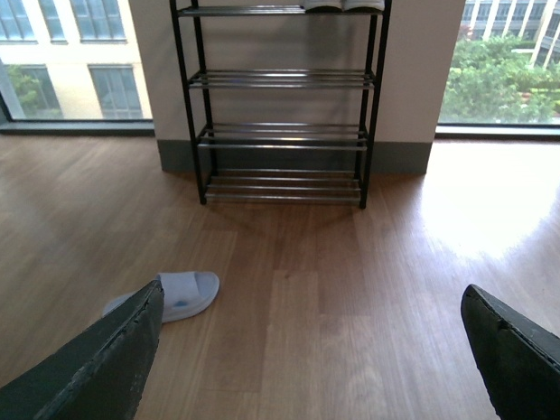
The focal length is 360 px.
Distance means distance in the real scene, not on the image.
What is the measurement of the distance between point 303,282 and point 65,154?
3.793ft

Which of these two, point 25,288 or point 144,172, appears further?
point 144,172

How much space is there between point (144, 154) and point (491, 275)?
1.246m

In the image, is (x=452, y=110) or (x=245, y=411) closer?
(x=245, y=411)

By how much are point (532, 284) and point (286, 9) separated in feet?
2.680

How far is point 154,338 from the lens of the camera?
91mm

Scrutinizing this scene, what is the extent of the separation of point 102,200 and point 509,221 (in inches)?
47.32

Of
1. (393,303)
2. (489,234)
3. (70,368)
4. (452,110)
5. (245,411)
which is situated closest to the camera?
(70,368)

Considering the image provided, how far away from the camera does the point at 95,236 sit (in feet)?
3.133

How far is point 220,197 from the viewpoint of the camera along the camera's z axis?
1119mm

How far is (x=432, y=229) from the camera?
96.3 centimetres

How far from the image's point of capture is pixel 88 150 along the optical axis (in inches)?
57.42

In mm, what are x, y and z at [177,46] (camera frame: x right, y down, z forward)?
(-244, -390, 858)

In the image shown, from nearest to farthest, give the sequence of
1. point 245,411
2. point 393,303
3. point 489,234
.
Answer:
point 245,411
point 393,303
point 489,234

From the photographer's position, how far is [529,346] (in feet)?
0.238

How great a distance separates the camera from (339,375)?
2.027 ft

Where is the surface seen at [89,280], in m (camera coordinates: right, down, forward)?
(-0.431, 0.160, 0.814)

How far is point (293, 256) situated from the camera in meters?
0.877

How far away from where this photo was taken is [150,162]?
1364 millimetres

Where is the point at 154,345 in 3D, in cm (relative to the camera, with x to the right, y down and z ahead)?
(-3.2, 3.5, 9.2)

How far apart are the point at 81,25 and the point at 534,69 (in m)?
1.814

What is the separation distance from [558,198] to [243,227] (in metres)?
0.984
